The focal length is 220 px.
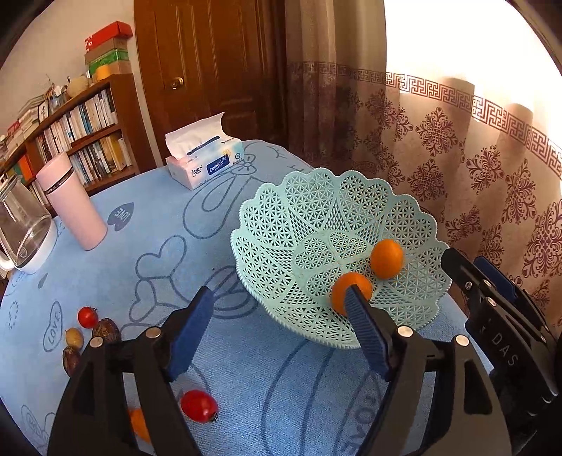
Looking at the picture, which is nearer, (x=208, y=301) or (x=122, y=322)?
(x=208, y=301)

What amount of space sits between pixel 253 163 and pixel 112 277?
1.015 ft

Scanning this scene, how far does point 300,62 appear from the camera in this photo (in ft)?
2.23

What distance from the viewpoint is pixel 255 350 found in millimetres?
166

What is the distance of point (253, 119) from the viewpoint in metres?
1.11

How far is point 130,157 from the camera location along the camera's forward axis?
87.3 cm

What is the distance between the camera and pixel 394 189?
576 millimetres

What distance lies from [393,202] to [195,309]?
0.23m

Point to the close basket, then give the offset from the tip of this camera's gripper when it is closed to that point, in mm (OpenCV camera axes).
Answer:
(415, 210), offset (150, -57, 72)

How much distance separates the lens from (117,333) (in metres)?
0.16

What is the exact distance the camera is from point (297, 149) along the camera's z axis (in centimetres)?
97.5

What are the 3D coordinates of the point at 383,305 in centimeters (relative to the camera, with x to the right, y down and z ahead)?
(9.7, 6.9, 17.5)

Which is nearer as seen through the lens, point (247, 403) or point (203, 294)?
point (203, 294)

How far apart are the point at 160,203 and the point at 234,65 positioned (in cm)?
100.4

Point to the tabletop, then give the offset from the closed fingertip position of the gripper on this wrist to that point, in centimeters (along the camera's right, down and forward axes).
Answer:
[246, 351], offset (-2.8, 7.0, 3.5)

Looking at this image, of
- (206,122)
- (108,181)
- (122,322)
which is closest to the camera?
(122,322)

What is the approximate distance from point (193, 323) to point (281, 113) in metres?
1.26

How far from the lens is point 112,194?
1.192 ft

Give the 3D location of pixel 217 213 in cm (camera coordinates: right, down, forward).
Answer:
(-8.6, -2.6, 29.4)
